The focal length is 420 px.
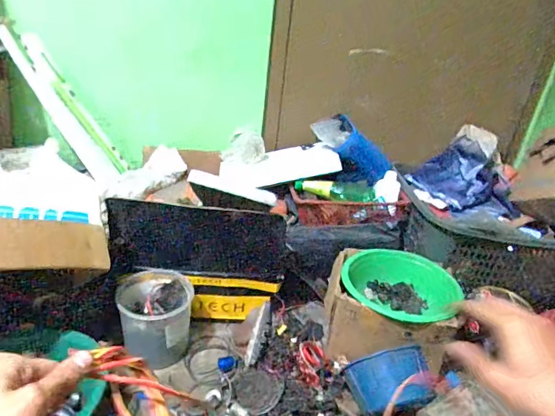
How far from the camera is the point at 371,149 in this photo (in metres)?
1.201

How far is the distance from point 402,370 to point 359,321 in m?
0.151

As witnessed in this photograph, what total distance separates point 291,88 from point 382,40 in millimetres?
307

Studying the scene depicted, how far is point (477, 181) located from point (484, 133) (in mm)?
150

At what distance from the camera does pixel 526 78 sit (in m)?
1.385

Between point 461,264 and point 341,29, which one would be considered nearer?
point 461,264

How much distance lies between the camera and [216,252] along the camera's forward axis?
1.086 m

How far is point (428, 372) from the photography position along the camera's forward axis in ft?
2.665

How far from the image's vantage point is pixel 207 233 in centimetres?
107.4

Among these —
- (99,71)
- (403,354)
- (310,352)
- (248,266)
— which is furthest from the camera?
(99,71)

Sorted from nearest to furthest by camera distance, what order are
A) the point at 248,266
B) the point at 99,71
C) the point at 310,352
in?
the point at 310,352
the point at 248,266
the point at 99,71

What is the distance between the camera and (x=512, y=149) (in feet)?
4.744

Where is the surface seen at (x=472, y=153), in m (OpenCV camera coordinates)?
(0.609, -0.169, 1.321)

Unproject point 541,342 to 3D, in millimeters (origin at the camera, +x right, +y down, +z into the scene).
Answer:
(221, 113, 355)

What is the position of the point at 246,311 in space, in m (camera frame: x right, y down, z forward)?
(-0.081, 0.272, 1.108)

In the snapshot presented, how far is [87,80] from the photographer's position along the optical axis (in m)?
1.221

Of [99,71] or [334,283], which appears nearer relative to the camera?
[334,283]

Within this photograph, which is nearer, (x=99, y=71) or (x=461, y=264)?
(x=461, y=264)

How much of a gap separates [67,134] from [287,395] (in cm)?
85.3

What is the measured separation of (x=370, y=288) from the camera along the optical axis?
3.654 feet

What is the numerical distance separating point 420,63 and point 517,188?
0.467 metres

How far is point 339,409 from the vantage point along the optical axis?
893mm

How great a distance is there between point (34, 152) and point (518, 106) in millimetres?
1502
